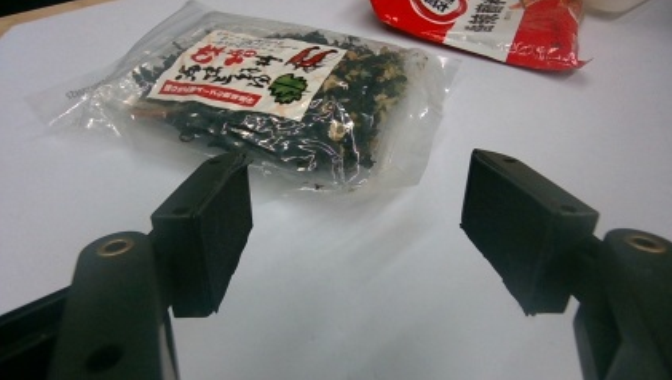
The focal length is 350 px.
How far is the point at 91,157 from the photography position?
0.227 meters

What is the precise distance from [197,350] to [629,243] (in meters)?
0.162

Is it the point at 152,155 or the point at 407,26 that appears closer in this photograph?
the point at 152,155

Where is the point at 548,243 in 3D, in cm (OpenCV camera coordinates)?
(4.7, 1.2, 7.6)

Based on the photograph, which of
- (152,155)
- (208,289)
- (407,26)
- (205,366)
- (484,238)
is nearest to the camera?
(208,289)

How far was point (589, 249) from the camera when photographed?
0.075 meters

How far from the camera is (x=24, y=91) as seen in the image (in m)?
0.267

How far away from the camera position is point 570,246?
0.075m

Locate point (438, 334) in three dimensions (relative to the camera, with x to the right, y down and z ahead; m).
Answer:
(0.048, 0.068, 0.163)

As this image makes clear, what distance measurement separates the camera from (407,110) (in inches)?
9.76

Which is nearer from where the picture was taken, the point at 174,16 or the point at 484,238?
the point at 484,238

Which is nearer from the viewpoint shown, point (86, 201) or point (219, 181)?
point (219, 181)

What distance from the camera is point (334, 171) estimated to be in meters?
0.203

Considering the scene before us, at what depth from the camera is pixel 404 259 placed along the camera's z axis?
188 millimetres

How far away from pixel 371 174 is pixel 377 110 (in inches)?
2.26

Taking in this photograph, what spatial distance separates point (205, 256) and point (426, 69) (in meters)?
0.257

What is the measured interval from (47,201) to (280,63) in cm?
17.3

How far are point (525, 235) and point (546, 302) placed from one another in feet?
0.054

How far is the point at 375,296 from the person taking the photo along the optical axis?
0.571 ft

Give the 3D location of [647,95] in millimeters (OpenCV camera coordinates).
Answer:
(259, -79, 286)

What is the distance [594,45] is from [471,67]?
0.139 m

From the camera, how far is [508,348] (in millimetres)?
160

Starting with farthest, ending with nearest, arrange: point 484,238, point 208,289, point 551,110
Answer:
point 551,110 > point 484,238 > point 208,289
